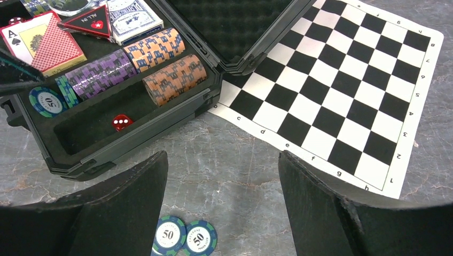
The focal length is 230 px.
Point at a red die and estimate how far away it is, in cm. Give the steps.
Location: (122, 122)
Edges: (114, 126), (128, 117)
Span in the image = √((128 - 114)² + (126 - 117)²) = 17 px
Real span ≈ 1.8 cm
Depth = focal length × real span / span in the image = 230 × 1.8 / 17 = 24.4 cm
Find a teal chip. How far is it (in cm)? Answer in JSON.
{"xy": [47, 102], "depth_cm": 24.8}
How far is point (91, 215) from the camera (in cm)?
6.4
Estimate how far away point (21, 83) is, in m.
0.199
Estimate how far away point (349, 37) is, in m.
0.381
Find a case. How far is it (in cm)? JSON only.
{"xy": [232, 30], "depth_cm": 30.0}
